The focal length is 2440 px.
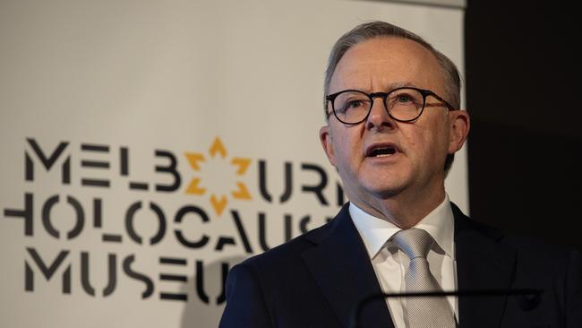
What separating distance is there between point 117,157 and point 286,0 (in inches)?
37.7

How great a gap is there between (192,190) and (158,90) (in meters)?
0.32

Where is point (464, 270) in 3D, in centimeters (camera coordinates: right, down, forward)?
(40, 24, 562)

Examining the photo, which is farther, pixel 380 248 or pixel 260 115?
pixel 260 115

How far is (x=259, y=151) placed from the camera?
739 centimetres

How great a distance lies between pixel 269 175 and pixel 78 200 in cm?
74

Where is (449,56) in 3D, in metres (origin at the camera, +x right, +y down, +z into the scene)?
(0.52, -0.35, 8.00)

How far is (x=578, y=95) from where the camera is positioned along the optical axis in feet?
32.0

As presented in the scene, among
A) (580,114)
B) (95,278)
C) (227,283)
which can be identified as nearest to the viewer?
(227,283)

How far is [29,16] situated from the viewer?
706 cm

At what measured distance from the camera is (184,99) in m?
7.27

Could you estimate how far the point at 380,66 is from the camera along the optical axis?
594 centimetres

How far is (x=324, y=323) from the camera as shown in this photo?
5.35 m

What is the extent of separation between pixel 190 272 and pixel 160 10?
2.72 ft

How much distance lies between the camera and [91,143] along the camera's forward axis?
275 inches

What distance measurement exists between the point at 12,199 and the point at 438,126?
4.48 ft

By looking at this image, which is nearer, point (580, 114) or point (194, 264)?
point (194, 264)

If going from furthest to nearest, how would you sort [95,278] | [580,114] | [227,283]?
[580,114]
[95,278]
[227,283]

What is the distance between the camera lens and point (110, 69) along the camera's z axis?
713 cm

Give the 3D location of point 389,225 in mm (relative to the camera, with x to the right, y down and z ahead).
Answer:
(236, 146, 5828)

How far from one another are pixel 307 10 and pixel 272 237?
81 cm

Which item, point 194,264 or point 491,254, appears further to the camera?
point 194,264

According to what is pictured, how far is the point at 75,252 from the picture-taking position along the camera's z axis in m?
6.82
